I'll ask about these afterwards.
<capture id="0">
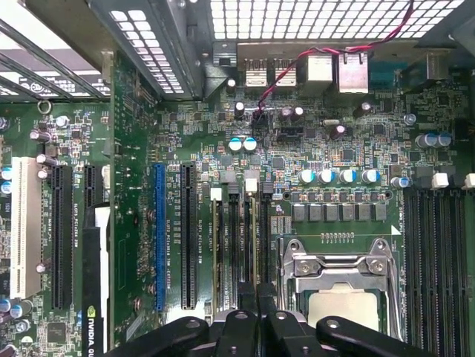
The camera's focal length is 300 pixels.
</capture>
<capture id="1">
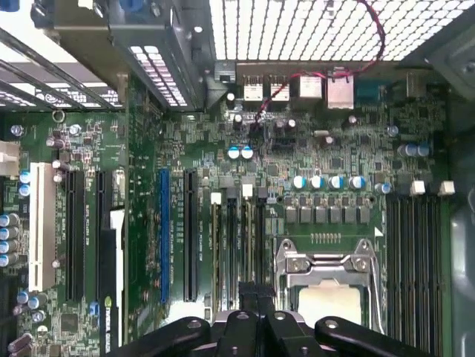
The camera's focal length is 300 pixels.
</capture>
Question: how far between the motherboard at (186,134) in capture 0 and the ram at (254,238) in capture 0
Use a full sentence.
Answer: The actual distance between the motherboard at (186,134) in capture 0 and the ram at (254,238) in capture 0 is close to 0.080 metres.

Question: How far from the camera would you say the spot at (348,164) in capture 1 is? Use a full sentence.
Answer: The spot at (348,164) in capture 1 sits 0.211 metres from the camera.

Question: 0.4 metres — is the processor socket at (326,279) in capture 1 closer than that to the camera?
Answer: Yes.

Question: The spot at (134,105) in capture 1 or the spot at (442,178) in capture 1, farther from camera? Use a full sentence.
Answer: Of the spot at (134,105) in capture 1 and the spot at (442,178) in capture 1, the more remote from the camera is the spot at (442,178) in capture 1.

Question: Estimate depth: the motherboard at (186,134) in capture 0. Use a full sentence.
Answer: The z-distance from the camera to the motherboard at (186,134) in capture 0 is 0.192 metres.

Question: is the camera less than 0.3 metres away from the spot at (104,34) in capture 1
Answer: Yes.

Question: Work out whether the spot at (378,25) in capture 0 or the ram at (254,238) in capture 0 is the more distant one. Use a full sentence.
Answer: Of the two, the spot at (378,25) in capture 0 and the ram at (254,238) in capture 0, the farther is the ram at (254,238) in capture 0.

